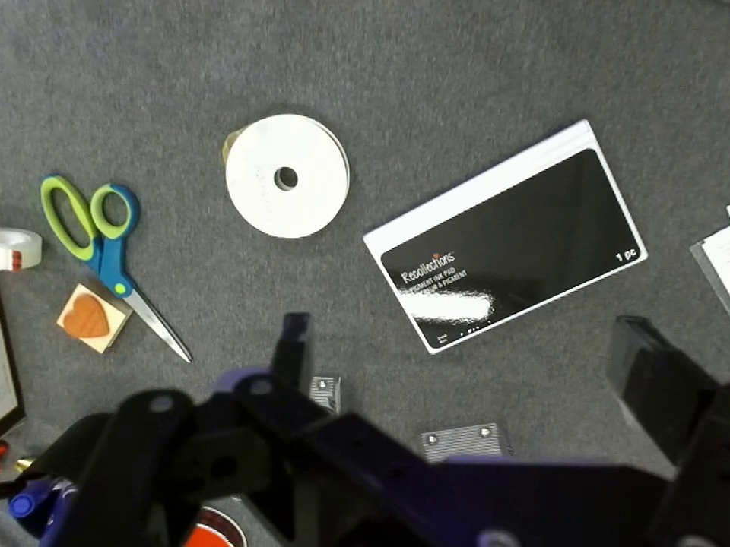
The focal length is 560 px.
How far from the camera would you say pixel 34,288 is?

About 21.2in

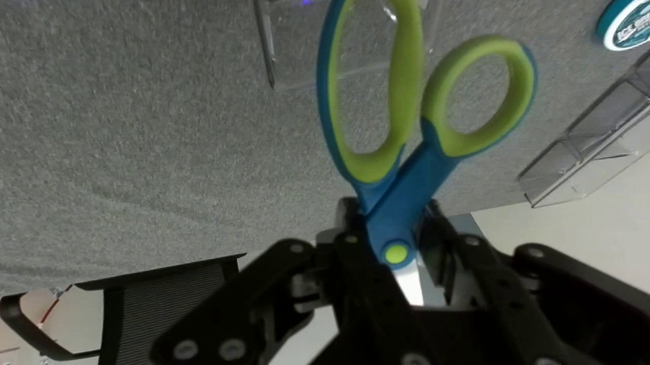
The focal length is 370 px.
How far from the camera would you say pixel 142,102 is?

About 11.2in

